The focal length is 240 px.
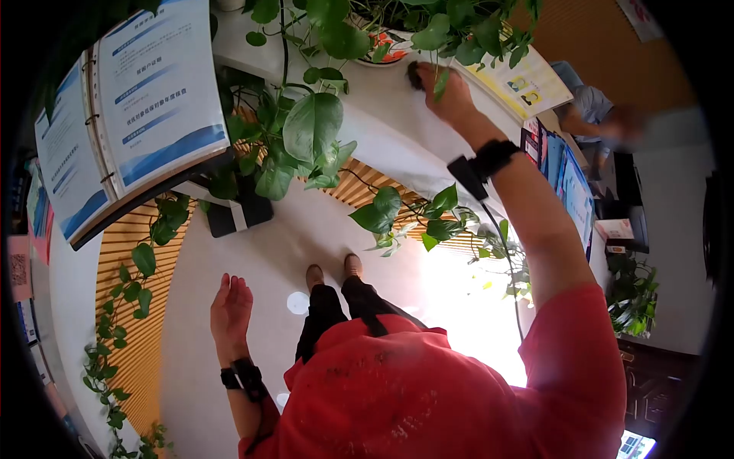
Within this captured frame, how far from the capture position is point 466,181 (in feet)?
0.972

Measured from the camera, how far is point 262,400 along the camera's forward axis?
0.250 m

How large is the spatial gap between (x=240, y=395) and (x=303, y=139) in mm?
372

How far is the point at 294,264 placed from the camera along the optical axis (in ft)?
3.707

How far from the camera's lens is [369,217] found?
2.120 ft

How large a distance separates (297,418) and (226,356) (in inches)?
7.74

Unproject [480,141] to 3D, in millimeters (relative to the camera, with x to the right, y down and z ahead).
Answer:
(146, -111, 262)

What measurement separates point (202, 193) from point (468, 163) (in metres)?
1.186

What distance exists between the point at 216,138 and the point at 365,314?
0.383 meters

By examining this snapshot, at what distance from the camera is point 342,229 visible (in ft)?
3.940

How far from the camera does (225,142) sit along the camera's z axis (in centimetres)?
27.3

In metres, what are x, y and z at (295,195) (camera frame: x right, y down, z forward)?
(-0.350, -0.160, 1.125)

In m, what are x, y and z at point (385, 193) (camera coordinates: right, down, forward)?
(0.048, -0.086, 0.604)

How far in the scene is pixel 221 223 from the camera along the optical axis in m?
1.002

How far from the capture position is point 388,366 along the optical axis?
19.4 centimetres

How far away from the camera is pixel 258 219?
3.494 ft
